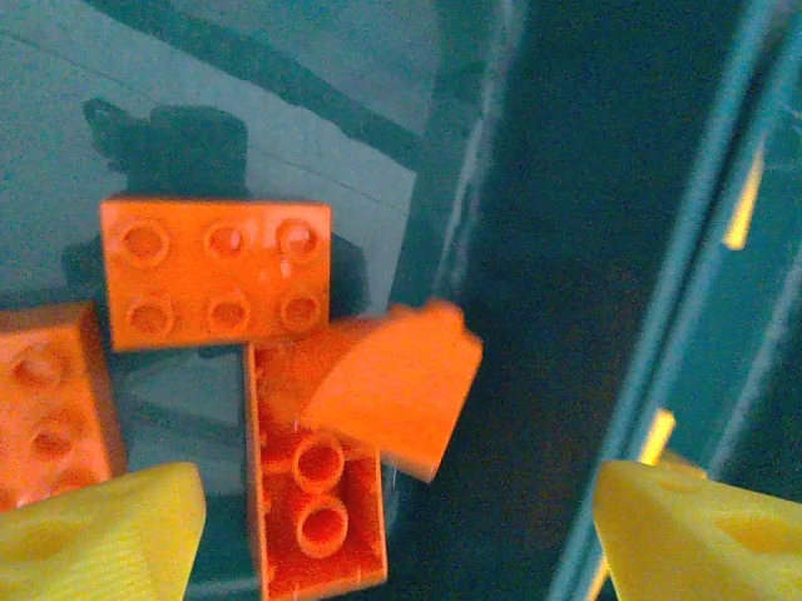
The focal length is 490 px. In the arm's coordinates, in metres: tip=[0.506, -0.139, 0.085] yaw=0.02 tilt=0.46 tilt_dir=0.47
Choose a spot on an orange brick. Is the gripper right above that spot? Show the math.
Orange brick: at (316, 512)
Where the gripper would land: (374, 456)
Offset right in the picture: about -0.008 m
Offset up in the picture: about -0.029 m
Picture right, in the arm's axes = (cos(yaw), sin(yaw)) = (cos(0.02), sin(0.02)) = (1.000, 0.020)
Picture up, in the arm's axes = (-sin(yaw), cos(yaw)) = (-0.020, 1.000)
Move = offset right * picture right + offset up * picture up = -0.008 * (1.000, 0.020) + (-0.029) * (-0.020, 1.000) = (-0.007, -0.029) m
Target = tip + move = (0.506, -0.139) + (-0.007, -0.029) = (0.499, -0.168) m
Length of the move = sqrt((-0.007)^2 + (-0.029)^2) = 0.030 m
Lined up (within 0.02 m)? 0.030 >= 0.02, so no
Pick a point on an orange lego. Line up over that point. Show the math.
Orange lego: at (198, 272)
Where the gripper would land: (374, 456)
Offset right in the picture: about -0.029 m
Offset up in the picture: about 0.037 m
Picture right, in the arm's axes = (cos(yaw), sin(yaw)) = (cos(0.02), sin(0.02)) = (1.000, 0.020)
Picture up, in the arm's axes = (-sin(yaw), cos(yaw)) = (-0.020, 1.000)
Move = offset right * picture right + offset up * picture up = -0.029 * (1.000, 0.020) + 0.037 * (-0.020, 1.000) = (-0.030, 0.036) m
Target = tip + move = (0.506, -0.139) + (-0.030, 0.036) = (0.476, -0.103) m
Length of the move = sqrt((-0.030)^2 + 0.036^2) = 0.047 m
Lined up before moving (within 0.02 m)? 0.047 >= 0.02, so no
